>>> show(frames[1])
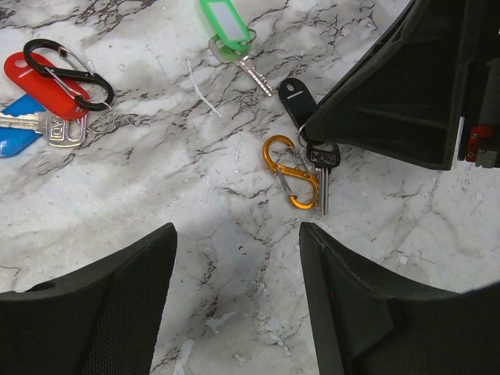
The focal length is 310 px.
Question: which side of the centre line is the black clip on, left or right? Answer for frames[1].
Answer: Left

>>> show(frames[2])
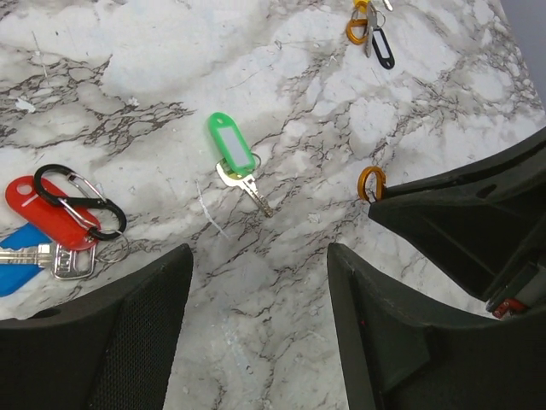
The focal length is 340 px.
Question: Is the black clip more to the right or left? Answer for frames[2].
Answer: Left

